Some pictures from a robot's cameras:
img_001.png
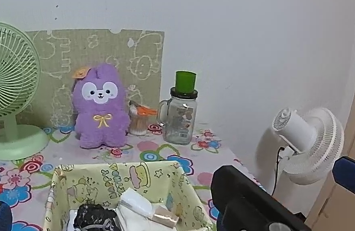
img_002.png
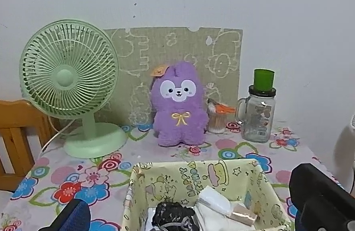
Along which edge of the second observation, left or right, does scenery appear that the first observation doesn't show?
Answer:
Left.
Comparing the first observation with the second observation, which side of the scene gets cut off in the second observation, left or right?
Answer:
Right.
